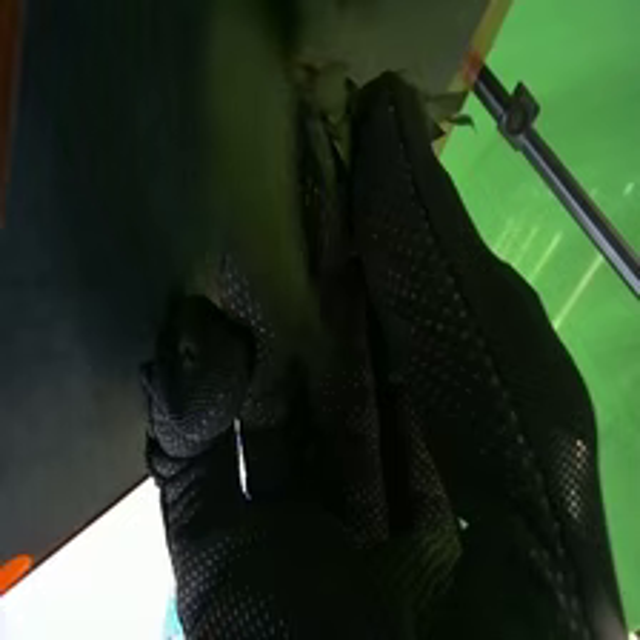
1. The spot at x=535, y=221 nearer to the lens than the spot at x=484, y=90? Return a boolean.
False
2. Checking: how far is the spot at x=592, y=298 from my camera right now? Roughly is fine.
98 cm
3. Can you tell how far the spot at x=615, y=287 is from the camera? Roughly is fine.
95 cm
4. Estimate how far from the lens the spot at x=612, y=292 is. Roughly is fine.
96 cm
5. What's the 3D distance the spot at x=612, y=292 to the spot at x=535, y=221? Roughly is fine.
24 cm
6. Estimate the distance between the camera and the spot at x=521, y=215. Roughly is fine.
105 cm
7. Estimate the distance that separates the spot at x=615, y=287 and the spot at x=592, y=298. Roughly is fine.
5 cm
